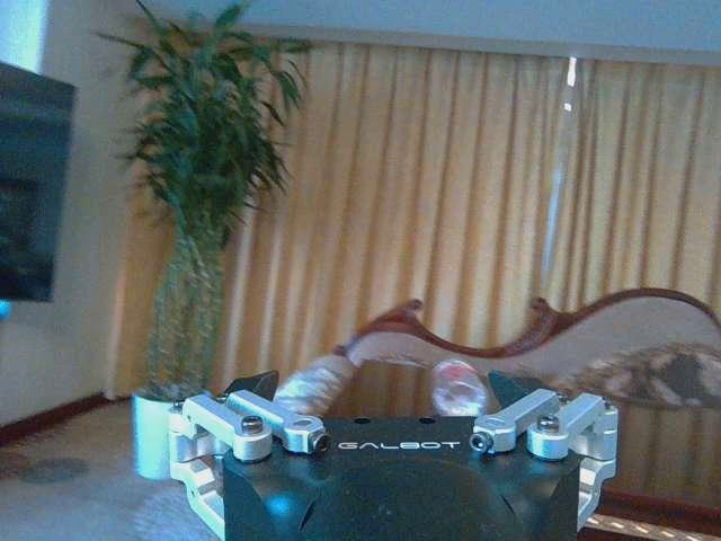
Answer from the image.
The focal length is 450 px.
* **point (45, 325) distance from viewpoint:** 86.3 in
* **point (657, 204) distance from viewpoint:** 97.0 in
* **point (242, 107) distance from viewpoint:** 81.6 in
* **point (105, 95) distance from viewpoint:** 93.8 in
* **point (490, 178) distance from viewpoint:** 99.8 in
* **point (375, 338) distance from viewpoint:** 79.3 in
